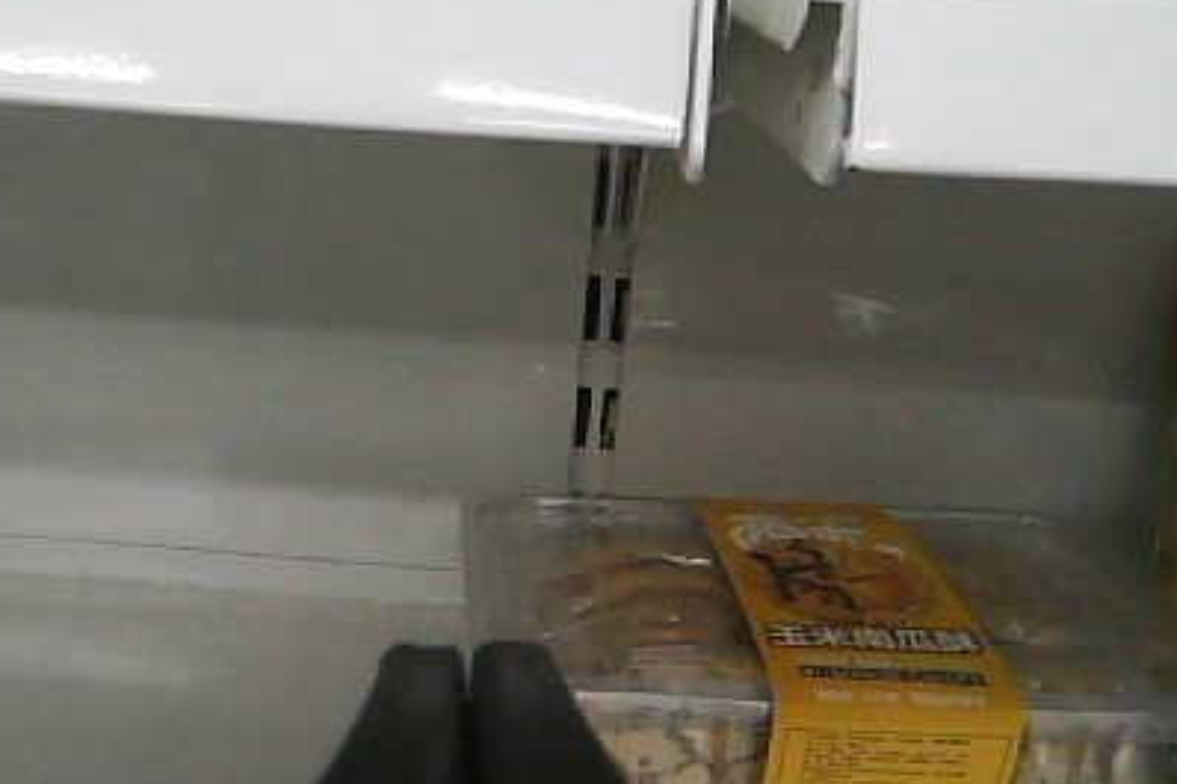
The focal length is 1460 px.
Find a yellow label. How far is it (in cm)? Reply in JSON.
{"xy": [897, 729], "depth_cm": 42.1}
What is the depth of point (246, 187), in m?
0.609
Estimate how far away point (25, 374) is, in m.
0.640
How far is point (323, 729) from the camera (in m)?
0.559
